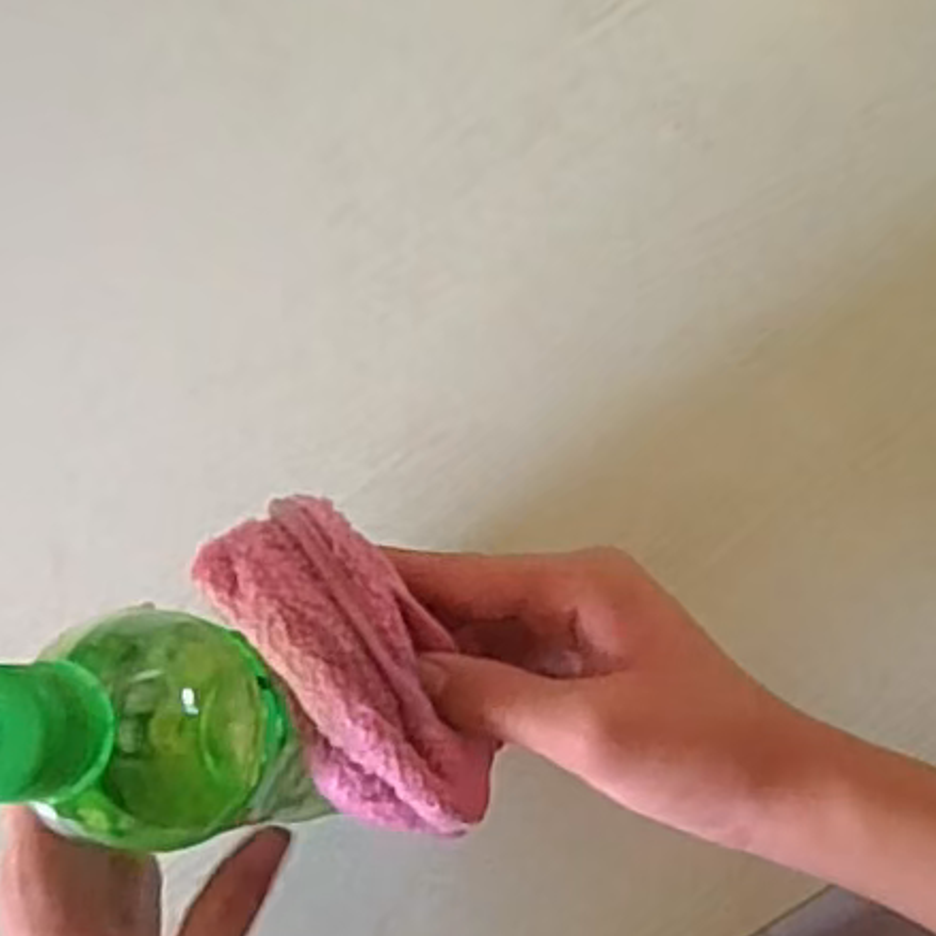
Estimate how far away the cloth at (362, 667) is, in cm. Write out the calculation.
Edge pixels: (269, 507), (460, 833)
Physical span ≈ 10.3 cm
Span in the image = sqrt((460 - 269)^2 + (833 - 507)^2) = 378 px
Focal length ≈ 1200 px
Distance from the camera = focal length * physical span / span in the image = 1200 * 10.3 / 378 = 32.7 cm
